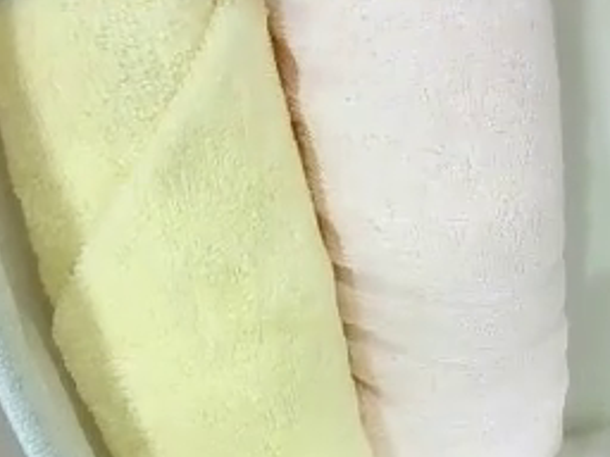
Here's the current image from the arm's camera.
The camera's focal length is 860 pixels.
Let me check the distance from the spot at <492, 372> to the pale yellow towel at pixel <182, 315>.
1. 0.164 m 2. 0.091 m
2
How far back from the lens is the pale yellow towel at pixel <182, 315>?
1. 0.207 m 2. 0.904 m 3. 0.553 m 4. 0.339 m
1
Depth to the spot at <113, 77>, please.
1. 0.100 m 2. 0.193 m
2
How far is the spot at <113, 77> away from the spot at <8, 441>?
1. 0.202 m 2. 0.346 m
1
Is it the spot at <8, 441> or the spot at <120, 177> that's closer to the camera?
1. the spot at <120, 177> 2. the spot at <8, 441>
1
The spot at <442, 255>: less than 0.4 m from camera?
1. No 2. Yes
2
